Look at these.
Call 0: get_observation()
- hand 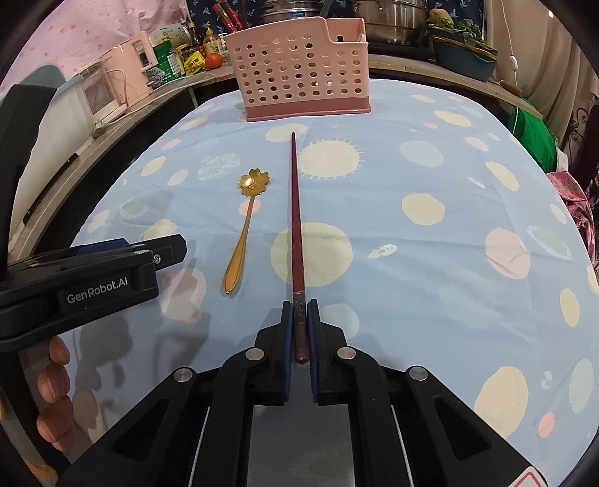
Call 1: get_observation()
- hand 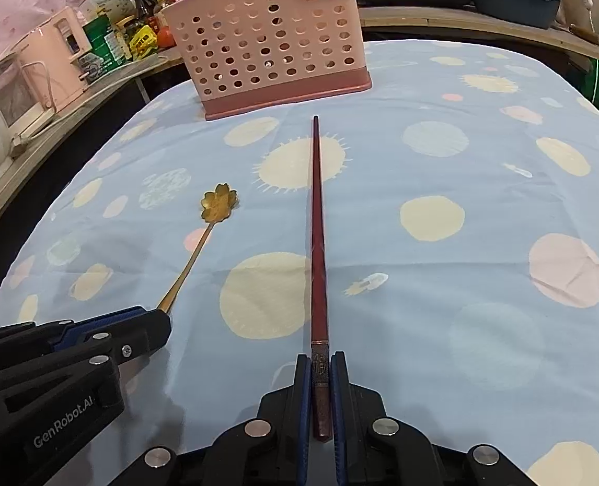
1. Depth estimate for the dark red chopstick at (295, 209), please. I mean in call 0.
16.9 centimetres.
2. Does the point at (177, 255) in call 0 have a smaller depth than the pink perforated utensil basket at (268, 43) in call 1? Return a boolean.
True
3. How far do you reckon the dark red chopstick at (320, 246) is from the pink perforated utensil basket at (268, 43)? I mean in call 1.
22.4 centimetres.
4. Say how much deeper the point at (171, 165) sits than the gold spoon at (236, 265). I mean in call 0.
11.2 centimetres.
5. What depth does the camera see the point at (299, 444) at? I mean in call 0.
8.5 centimetres.
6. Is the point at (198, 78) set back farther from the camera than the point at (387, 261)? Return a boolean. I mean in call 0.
True
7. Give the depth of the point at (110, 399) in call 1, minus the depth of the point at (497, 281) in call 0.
-4.3 centimetres.
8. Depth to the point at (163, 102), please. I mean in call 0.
38.9 centimetres.
